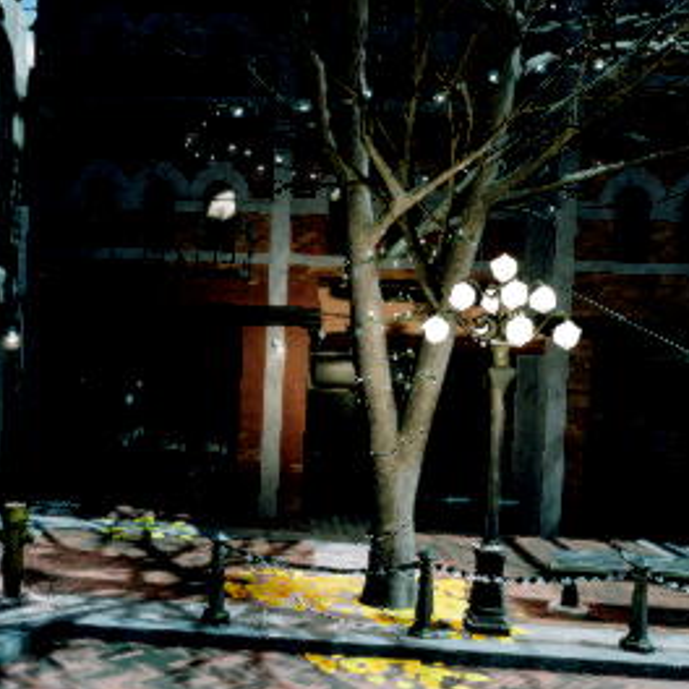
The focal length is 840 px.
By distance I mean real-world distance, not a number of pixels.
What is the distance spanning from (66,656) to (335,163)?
17.7 feet

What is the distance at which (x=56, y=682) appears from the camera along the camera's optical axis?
6.55 m

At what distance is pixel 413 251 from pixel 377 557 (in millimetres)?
3256

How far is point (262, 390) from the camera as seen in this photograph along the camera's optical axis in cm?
1362

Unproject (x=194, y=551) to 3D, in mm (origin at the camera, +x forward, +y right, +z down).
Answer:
(10770, -2040, 2764)

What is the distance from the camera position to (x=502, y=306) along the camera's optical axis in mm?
8554

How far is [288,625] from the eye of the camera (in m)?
8.15

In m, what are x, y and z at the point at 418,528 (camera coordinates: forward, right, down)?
(13.44, 1.05, 2.93)

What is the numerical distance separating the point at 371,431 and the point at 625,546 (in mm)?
6119

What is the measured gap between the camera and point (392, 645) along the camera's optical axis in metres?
7.86

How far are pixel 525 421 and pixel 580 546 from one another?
6.74ft

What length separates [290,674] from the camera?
23.9 feet

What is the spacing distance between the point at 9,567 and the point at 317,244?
24.4ft

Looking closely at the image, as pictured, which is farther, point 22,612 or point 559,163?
point 559,163

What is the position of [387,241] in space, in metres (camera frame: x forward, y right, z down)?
(13.99, 0.57, -1.64)

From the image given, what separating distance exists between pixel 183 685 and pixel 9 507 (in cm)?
277

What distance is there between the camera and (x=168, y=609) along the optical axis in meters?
8.27

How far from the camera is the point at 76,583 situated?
8.92 metres

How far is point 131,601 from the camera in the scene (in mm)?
8401
